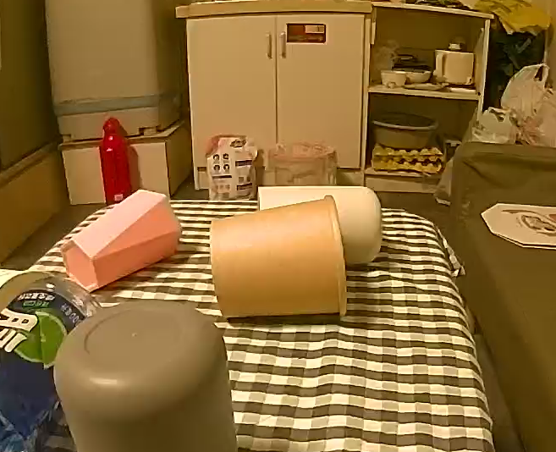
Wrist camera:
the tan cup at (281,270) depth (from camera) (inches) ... 13.6
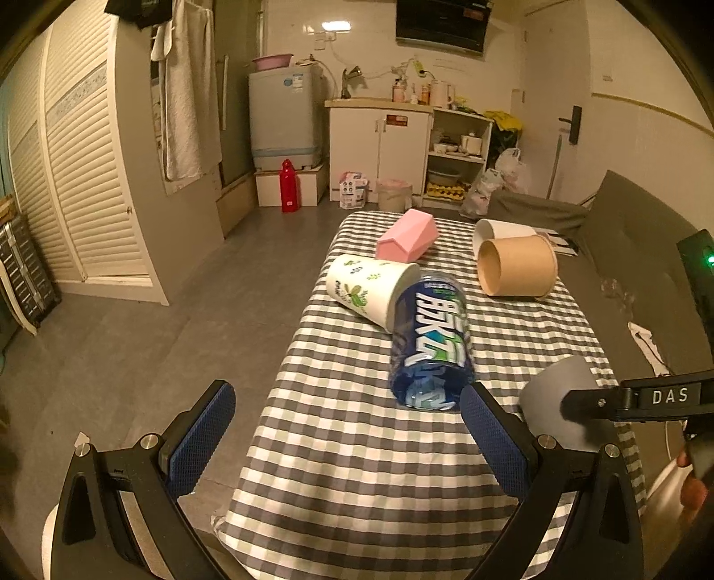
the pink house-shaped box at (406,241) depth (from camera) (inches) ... 13.3
